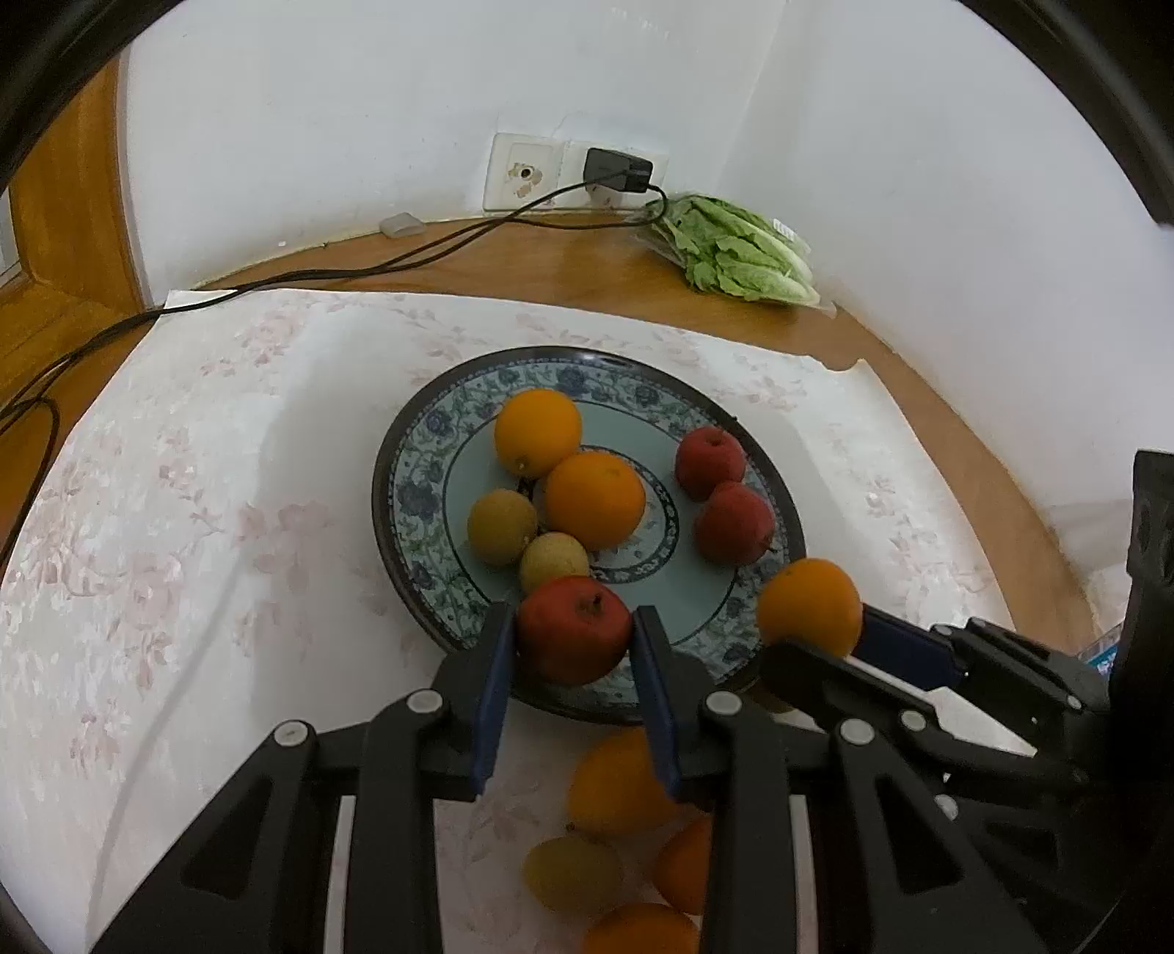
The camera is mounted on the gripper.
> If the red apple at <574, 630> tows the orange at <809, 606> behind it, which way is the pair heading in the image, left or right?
Left.
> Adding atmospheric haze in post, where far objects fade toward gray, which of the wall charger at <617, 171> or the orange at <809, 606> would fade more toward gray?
The wall charger.
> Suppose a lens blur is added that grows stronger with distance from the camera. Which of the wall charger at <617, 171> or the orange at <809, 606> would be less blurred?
The orange.
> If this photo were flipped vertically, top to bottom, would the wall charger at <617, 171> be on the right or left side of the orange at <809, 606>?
Left.
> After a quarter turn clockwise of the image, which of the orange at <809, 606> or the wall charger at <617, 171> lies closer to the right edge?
The wall charger.
